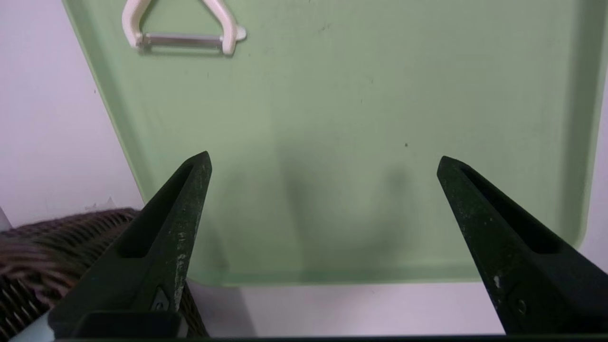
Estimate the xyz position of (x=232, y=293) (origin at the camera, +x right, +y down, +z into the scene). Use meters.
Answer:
(-0.058, 0.098, 0.249)

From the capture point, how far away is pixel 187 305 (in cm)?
25.1

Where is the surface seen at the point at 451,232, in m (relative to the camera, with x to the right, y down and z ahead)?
(0.089, 0.036, 0.185)

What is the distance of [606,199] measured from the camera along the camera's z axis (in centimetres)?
16.1

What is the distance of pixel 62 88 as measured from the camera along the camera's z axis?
21.2 cm

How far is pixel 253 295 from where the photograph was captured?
0.803 ft

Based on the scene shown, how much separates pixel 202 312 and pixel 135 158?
0.481ft

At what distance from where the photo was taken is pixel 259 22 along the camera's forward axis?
0.164 m

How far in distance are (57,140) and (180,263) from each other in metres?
0.213

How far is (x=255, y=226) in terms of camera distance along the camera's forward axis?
0.215 metres

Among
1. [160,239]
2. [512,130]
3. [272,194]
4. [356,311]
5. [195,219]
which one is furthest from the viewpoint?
[356,311]

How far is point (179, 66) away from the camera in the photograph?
18.3 cm

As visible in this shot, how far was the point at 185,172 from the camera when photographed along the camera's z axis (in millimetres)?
107

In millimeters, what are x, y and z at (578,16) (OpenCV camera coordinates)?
(122, -69, 135)

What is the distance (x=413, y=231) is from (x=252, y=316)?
0.153 metres

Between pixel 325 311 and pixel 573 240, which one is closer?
pixel 573 240

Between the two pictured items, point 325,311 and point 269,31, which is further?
point 325,311

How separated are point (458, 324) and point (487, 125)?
0.461 feet

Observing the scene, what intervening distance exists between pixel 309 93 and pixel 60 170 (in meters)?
0.214

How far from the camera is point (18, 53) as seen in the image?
0.686ft

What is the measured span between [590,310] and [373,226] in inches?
5.30

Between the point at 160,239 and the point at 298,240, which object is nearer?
the point at 160,239

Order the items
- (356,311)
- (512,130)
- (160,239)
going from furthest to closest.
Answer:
(356,311)
(512,130)
(160,239)
